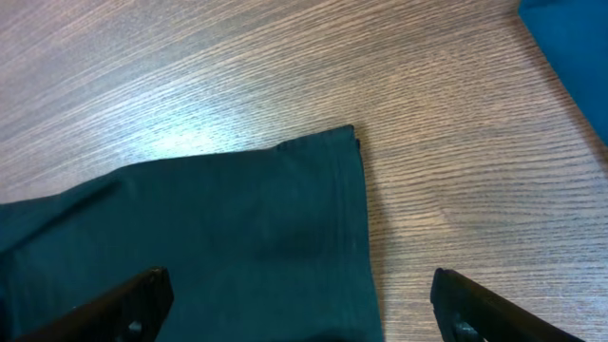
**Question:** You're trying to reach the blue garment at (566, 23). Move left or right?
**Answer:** right

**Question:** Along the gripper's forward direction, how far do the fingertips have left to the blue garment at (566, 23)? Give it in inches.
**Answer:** 3.3 inches

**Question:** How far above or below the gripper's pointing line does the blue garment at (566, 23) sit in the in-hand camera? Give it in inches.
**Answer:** 2.9 inches up

